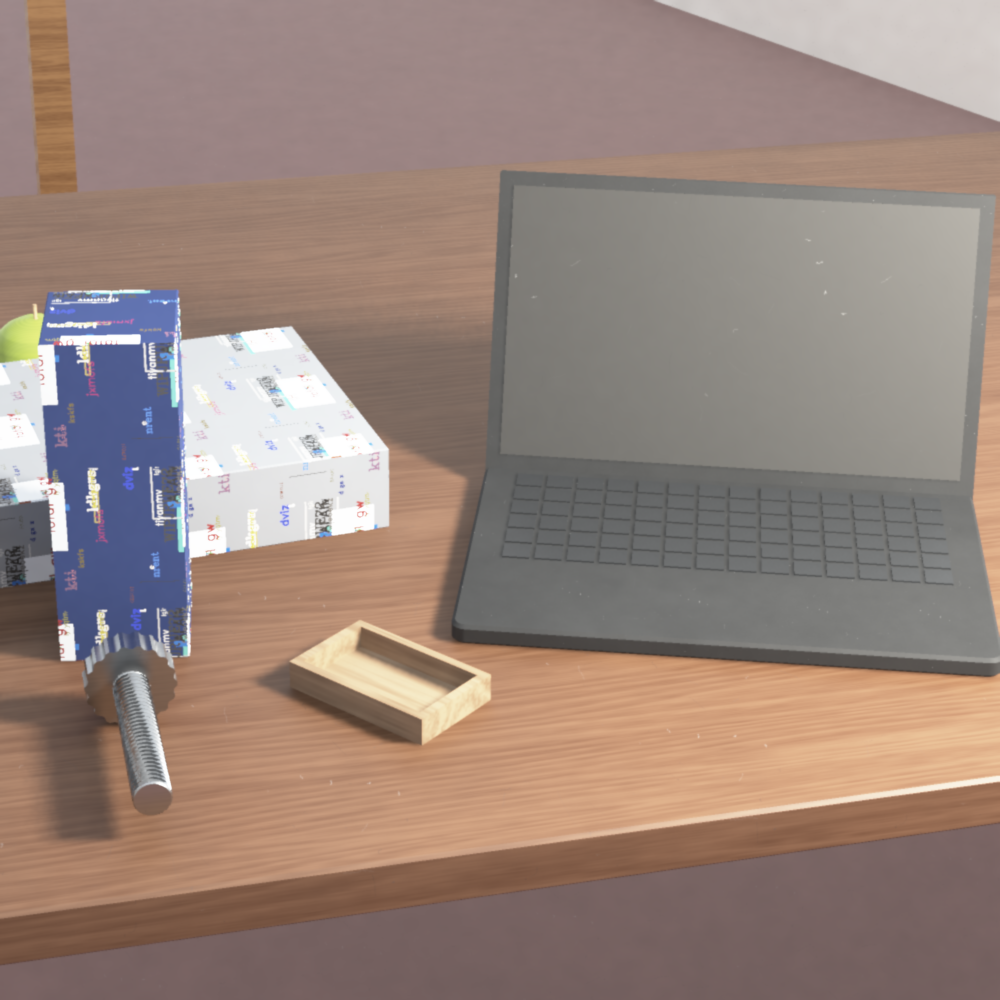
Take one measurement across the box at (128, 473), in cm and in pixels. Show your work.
Actual size ~ 7.2 cm
Edge pixels: (48, 477), (185, 471)
Size in pixels = sqrt((185 - 48)**2 + (477 - 471)**2) = 137 px
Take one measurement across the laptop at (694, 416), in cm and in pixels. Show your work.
Actual size ~ 30.5 cm
Edge pixels: (489, 403), (977, 435)
Size in pixels = sqrt((977 - 489)**2 + (435 - 403)**2) = 489 px
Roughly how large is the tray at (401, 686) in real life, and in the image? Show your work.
Actual size ~ 9.6 cm
Edge pixels: (310, 649), (467, 714)
Size in pixels = sqrt((467 - 310)**2 + (714 - 649)**2) = 170 px
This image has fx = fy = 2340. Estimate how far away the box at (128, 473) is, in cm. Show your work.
Distance = focal length * actual size / size in pixels = 2340 * 7.2 / 137 = 123.0 cm
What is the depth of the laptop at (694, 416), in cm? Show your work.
Distance = focal length * actual size / size in pixels = 2340 * 30.5 / 489 = 146.0 cm
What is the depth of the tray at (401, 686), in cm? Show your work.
Distance = focal length * actual size / size in pixels = 2340 * 9.6 / 170 = 132.1 cm
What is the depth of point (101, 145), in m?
4.205
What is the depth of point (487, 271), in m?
1.823
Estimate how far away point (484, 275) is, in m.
1.816
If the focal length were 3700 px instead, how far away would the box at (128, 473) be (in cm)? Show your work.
Distance = focal length * actual size / size in pixels = 3700 * 7.2 / 137 = 194.5 cm
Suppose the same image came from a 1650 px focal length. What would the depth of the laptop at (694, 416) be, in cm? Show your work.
Distance = focal length * actual size / size in pixels = 1650 * 30.5 / 489 = 102.9 cm
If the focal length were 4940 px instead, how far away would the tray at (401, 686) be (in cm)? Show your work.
Distance = focal length * actual size / size in pixels = 4940 * 9.6 / 170 = 279.0 cm
